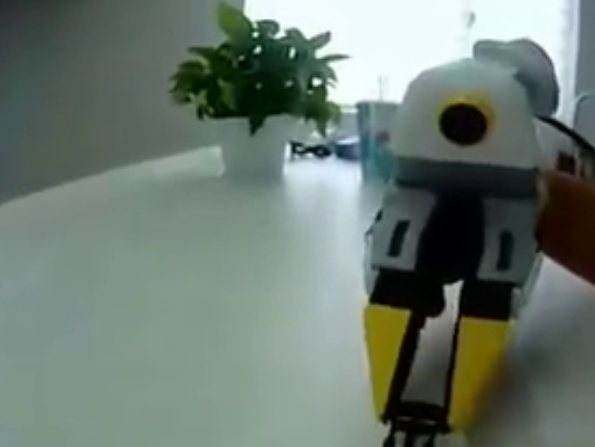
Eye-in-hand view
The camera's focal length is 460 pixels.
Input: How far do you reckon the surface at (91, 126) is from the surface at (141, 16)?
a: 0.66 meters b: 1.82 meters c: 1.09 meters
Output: a: 0.66 meters
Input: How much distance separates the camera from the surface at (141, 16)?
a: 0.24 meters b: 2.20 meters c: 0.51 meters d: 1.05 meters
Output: b: 2.20 meters
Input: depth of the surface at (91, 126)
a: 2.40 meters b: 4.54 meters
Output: a: 2.40 meters
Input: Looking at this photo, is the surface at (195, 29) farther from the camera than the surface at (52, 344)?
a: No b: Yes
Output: b: Yes
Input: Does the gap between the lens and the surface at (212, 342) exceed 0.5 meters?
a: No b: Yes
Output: a: No
